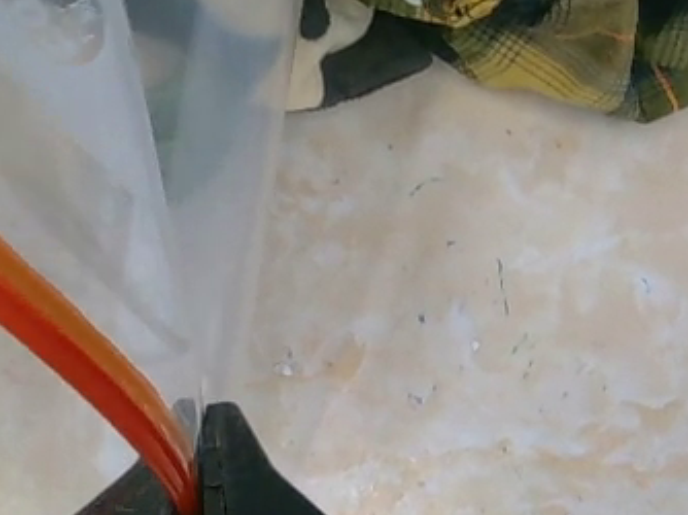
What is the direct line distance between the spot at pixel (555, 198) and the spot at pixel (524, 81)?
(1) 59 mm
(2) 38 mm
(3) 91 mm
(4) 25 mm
1
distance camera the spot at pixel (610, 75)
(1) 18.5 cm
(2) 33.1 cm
2
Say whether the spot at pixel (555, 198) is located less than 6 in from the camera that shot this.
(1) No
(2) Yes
1
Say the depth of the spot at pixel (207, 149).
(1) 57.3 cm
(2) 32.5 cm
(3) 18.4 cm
2
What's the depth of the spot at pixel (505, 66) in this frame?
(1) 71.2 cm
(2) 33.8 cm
2
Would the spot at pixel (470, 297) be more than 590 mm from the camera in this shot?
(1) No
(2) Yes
1
